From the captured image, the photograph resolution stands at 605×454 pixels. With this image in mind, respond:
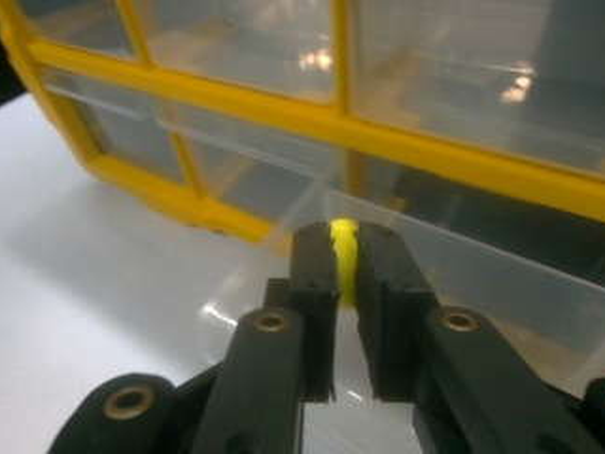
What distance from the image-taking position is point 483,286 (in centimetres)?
14.9

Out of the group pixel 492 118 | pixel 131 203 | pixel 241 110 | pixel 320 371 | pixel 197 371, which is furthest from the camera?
pixel 131 203

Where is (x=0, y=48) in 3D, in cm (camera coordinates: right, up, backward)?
(-33.9, 20.1, -46.1)

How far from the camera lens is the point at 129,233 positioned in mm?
310

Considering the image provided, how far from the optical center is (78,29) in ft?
0.84

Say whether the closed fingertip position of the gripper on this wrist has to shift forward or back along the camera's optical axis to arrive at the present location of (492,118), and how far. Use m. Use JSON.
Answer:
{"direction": "forward", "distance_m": 0.023}

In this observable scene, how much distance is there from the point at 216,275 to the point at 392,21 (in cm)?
19.0

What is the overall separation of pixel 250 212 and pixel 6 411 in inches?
6.94

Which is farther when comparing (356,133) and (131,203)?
(131,203)

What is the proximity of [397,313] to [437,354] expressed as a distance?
12 mm

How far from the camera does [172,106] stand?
225 mm

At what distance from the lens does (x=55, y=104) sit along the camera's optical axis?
0.30 metres

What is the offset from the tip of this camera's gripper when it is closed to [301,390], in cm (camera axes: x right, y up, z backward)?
(-1.0, -1.8, 5.2)

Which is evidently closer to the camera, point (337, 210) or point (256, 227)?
point (337, 210)

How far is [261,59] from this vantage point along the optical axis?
0.589 ft

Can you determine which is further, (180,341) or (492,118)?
(180,341)

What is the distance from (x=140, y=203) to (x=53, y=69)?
110 millimetres

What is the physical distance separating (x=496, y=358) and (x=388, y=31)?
118 mm

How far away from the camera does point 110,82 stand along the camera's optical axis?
247 millimetres

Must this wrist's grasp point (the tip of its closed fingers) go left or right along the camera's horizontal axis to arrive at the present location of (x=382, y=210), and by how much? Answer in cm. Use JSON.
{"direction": "right", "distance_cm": 2.1}

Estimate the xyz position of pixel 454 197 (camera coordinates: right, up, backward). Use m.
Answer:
(0.062, 0.012, -0.167)

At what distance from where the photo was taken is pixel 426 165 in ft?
0.51

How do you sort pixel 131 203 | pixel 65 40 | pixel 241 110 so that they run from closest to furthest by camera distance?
1. pixel 241 110
2. pixel 65 40
3. pixel 131 203

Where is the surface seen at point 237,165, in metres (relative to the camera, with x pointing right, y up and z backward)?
(-0.039, 0.037, -0.249)

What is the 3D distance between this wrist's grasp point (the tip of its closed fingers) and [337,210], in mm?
58

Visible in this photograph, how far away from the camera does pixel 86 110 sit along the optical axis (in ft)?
1.02
